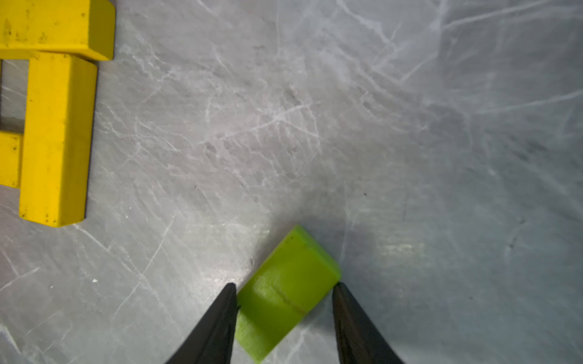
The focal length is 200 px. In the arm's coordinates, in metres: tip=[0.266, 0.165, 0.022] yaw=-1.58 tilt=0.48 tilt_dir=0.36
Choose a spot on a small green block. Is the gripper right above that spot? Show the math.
Small green block: at (283, 302)
Going straight down, the gripper lands at: (286, 294)
Error right in the image ≈ -0.001 m
Error up in the image ≈ -0.002 m
Image right, in the arm's axes = (cos(yaw), sin(yaw)) = (cos(-1.58), sin(-1.58)) = (-0.009, -1.000)
Image up, in the arm's axes = (-sin(yaw), cos(yaw)) = (1.000, -0.009)
Move = error right × image right + error up × image up = -0.001 × (-0.009, -1.000) + (-0.002) × (1.000, -0.009) = (-0.002, 0.001) m
Target = tip + move = (0.266, 0.165) + (-0.002, 0.001) = (0.264, 0.166) m
Length of the move = √((-0.002)² + 0.001²) = 0.002 m
Lined up (within 0.02 m)? 0.002 < 0.02, so yes
